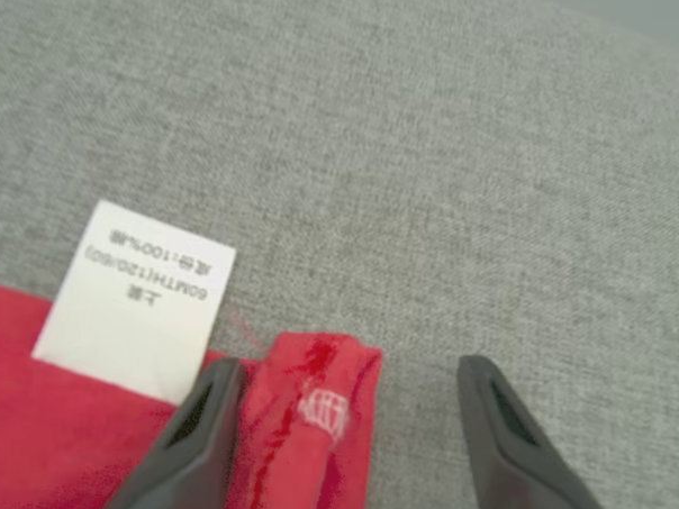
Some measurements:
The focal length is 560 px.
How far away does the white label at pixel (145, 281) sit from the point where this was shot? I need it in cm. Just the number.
9.8

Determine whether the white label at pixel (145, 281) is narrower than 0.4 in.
no

